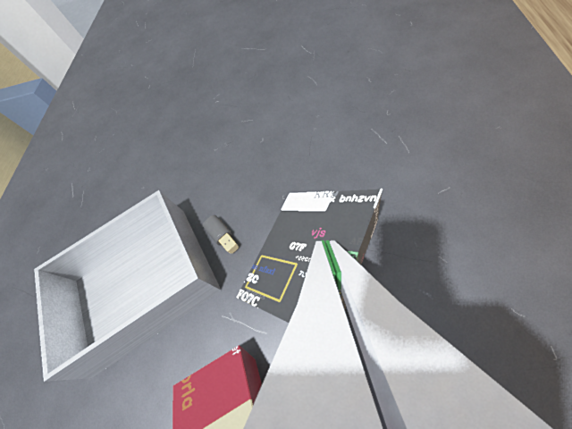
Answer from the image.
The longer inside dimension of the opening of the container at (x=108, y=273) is 97 mm.
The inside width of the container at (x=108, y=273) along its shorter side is 74 mm.
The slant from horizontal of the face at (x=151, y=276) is 0°.
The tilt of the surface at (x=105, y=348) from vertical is 0°.
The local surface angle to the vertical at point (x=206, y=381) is 65°.
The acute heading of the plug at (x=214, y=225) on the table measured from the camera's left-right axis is 49°.
